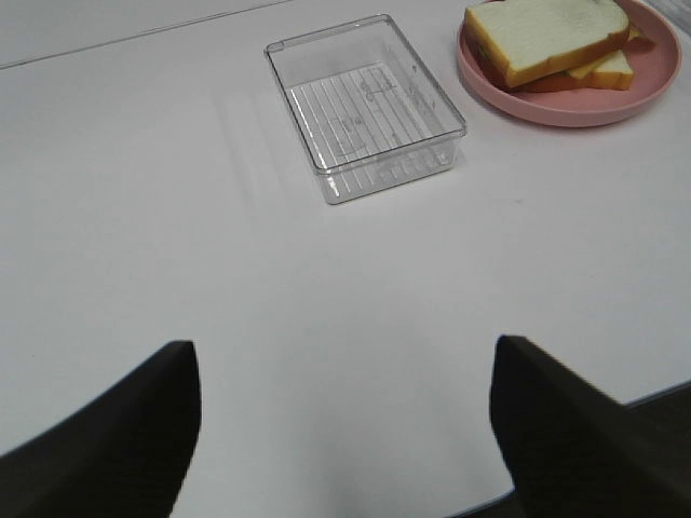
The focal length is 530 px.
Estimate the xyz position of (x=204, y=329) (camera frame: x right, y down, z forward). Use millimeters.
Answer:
(-104, 70, 399)

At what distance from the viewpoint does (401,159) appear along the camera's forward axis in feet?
1.456

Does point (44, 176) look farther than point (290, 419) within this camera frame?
Yes

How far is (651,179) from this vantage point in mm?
454

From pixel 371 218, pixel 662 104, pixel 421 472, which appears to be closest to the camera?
pixel 421 472

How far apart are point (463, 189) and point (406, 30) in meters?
0.248

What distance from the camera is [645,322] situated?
0.376 m

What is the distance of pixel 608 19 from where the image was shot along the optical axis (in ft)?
1.690

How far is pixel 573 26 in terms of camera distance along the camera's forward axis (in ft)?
1.685

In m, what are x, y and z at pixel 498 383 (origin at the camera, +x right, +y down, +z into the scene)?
(0.034, 0.032, 0.116)

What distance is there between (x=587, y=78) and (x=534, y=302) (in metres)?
0.253

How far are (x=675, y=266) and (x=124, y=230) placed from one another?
443 mm

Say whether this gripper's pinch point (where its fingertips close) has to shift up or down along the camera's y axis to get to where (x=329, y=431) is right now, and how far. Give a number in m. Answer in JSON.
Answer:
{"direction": "down", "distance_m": 0.095}

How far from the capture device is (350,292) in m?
0.409

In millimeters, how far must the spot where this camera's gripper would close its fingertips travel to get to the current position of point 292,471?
244

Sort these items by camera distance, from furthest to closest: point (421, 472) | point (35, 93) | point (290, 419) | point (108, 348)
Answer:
point (35, 93), point (108, 348), point (290, 419), point (421, 472)

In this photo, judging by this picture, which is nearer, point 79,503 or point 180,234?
point 79,503

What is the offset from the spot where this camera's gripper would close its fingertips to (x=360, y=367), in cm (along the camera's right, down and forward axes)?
(1.2, 6.0, 25.0)

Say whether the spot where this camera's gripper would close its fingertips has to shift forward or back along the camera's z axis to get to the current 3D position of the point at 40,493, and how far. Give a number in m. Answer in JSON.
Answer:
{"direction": "back", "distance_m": 0.057}

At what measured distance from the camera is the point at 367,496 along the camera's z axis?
32.1cm

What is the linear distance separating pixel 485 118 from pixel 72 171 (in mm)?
399

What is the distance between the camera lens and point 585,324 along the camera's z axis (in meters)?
0.379

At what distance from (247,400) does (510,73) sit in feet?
1.209

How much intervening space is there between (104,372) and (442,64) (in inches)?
17.21

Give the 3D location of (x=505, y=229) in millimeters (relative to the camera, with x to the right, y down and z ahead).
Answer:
(132, -5, 434)

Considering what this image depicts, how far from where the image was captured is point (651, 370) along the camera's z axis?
0.355m

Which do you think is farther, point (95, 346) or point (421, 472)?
point (95, 346)
